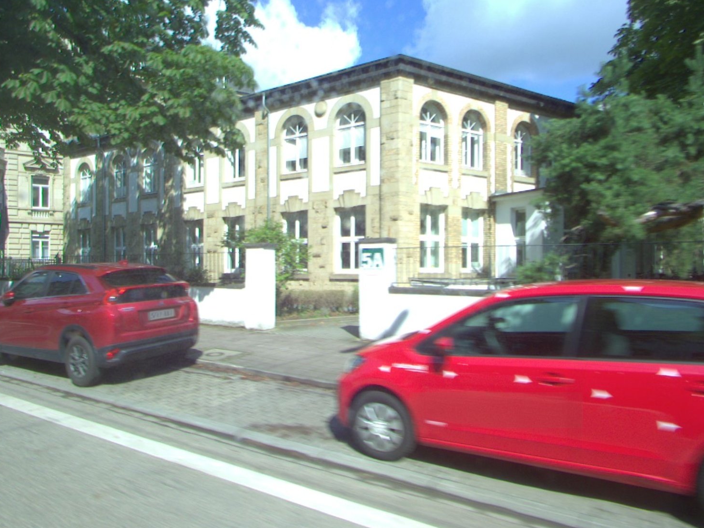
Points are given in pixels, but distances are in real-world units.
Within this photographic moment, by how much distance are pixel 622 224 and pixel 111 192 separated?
22673mm

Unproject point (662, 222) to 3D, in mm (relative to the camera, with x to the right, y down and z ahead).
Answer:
(6128, -786, 9975)

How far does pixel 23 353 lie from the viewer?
686 centimetres

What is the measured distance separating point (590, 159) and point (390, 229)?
6.12 metres

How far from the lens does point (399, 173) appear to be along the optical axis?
15615 millimetres

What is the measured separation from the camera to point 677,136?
12.1 m

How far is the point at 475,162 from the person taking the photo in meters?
18.3

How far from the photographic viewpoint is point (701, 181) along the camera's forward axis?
11.3m

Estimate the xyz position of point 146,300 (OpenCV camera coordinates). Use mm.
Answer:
(-2923, 503, 6440)

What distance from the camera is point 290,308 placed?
14097mm

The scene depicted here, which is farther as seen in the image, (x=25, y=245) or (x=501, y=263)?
(x=25, y=245)

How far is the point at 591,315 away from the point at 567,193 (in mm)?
9404

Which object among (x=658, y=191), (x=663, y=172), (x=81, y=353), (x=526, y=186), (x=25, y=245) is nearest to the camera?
(x=81, y=353)

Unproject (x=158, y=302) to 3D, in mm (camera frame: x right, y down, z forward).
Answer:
(-2792, 532, 6571)

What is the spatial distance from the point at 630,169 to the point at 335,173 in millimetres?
9289

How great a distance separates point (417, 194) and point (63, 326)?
1205 centimetres

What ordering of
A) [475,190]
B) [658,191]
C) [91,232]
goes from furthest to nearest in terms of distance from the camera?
[91,232], [475,190], [658,191]

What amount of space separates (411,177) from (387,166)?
882 millimetres

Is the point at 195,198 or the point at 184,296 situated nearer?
the point at 184,296

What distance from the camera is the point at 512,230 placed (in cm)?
1763

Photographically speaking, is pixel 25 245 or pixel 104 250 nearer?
pixel 104 250

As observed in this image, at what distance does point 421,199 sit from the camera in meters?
16.2

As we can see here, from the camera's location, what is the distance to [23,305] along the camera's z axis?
22.4 ft
